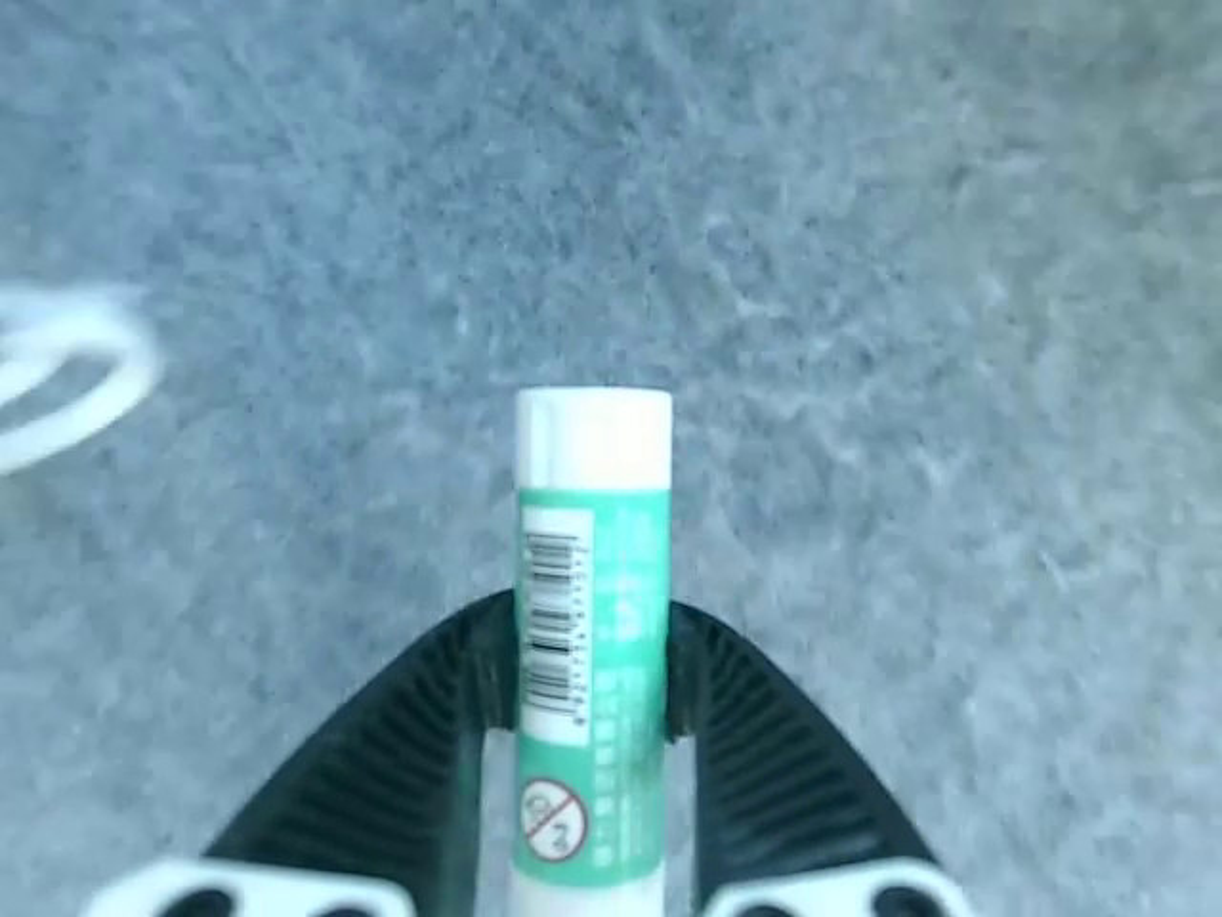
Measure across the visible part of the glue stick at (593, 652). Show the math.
Physical size ≈ 2.0 cm
Edges: (519, 651), (664, 653)
Size in the image = √((664 − 519)² + (653 − 651)²) = 145 px
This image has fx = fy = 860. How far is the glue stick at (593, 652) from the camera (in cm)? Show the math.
Depth = focal length × physical size / size in the image = 860 × 2.0 / 145 = 11.9 cm
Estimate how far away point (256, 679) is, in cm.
18.4
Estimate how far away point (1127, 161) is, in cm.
15.6
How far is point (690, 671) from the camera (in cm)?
11.5
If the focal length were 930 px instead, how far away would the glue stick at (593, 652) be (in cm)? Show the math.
Depth = focal length × physical size / size in the image = 930 × 2.0 / 145 = 12.8 cm
